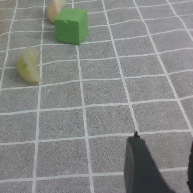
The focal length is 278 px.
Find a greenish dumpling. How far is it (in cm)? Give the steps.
Location: (28, 65)
Edge pixels: (17, 65), (37, 64)
Apparent size = sqrt((37 - 17)^2 + (65 - 64)^2) = 20 px
True size ≈ 2.5 cm
Distance = focal length * true size / apparent size = 278 * 2.5 / 20 = 34.8 cm
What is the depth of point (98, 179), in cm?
23.5
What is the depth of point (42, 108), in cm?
30.3
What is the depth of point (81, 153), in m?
0.255
